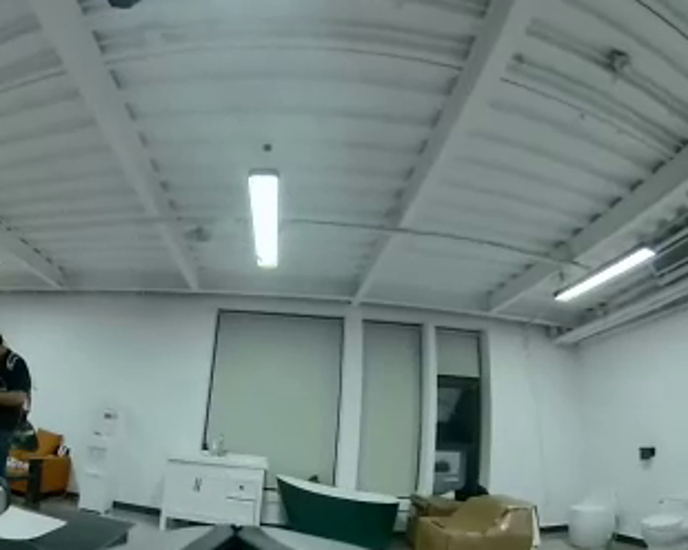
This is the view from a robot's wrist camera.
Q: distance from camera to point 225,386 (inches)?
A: 139.1
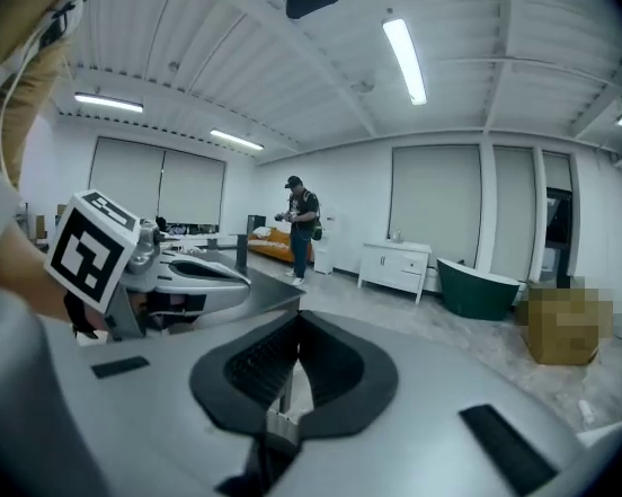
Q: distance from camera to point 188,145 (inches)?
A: 131.3
